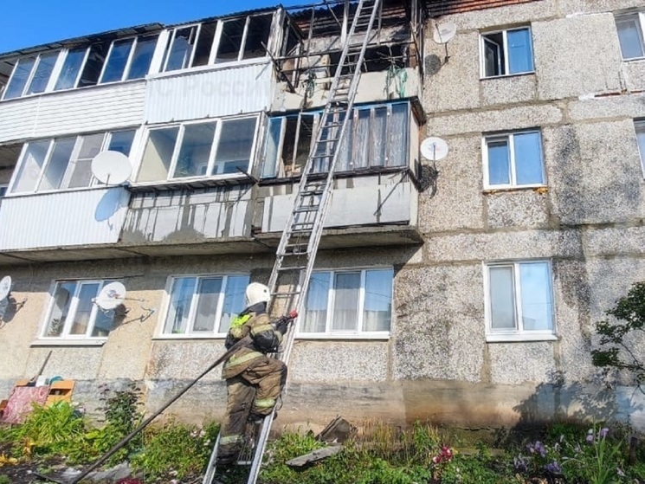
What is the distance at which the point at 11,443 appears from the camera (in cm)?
822

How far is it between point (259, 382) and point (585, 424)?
16.0ft

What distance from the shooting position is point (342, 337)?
8492 mm

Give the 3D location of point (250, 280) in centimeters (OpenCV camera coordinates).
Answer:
(-140, 76, 945)

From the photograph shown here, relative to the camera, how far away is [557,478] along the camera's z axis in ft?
18.9

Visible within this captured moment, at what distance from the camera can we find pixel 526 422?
7.18 metres

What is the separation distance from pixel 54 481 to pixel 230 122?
6.86 m

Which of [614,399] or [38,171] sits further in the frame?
[38,171]

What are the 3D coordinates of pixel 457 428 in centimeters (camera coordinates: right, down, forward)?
(206, 284, 742)

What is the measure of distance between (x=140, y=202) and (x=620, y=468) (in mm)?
8870

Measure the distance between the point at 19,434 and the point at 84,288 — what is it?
3.26 m

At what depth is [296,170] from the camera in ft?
31.7

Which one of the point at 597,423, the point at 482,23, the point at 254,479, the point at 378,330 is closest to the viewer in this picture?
the point at 254,479

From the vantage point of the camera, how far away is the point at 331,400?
8086 millimetres

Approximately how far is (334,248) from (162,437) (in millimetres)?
4322

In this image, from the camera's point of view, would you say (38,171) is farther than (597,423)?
Yes

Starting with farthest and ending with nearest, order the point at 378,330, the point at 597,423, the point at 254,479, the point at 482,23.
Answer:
the point at 482,23 → the point at 378,330 → the point at 597,423 → the point at 254,479

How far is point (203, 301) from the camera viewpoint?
970 cm

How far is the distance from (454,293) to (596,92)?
4640 millimetres

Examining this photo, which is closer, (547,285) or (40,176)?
(547,285)

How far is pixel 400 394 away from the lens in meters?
7.85

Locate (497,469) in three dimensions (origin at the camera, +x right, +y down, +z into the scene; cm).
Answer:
(226, 295, 629)

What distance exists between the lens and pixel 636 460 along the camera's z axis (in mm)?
6109
